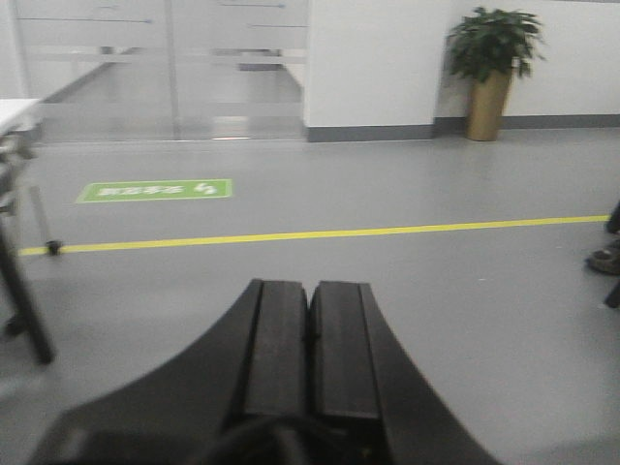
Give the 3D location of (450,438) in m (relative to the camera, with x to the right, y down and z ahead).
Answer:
(0.024, 0.035, 0.075)

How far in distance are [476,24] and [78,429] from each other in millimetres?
3913

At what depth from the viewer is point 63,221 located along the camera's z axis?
237.2 centimetres

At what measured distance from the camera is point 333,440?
0.258 ft

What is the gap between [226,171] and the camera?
3081 millimetres

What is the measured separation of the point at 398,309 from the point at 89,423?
5.840 feet

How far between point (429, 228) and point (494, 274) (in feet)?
1.554

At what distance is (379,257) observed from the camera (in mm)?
2125

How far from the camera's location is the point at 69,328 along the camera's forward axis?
159.9 cm

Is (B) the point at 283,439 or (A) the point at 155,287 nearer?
(B) the point at 283,439

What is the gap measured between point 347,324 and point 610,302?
6.835 feet

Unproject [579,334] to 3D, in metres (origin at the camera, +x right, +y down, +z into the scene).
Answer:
(0.959, 0.427, 1.649)

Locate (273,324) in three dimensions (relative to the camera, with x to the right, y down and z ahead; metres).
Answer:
(-0.006, 0.025, 0.104)

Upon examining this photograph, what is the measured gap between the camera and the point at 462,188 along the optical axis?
2944 millimetres

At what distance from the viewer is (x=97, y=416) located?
68 mm

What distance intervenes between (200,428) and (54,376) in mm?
1566

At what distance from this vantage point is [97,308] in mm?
1707

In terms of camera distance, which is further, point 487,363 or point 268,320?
point 487,363

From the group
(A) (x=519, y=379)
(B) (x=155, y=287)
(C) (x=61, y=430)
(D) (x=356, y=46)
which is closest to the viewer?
(C) (x=61, y=430)

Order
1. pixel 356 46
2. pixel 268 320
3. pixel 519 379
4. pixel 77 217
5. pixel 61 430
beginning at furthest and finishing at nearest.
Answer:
pixel 356 46 → pixel 77 217 → pixel 519 379 → pixel 268 320 → pixel 61 430

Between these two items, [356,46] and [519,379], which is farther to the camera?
[356,46]

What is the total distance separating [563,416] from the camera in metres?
1.326

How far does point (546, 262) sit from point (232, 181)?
1752 millimetres
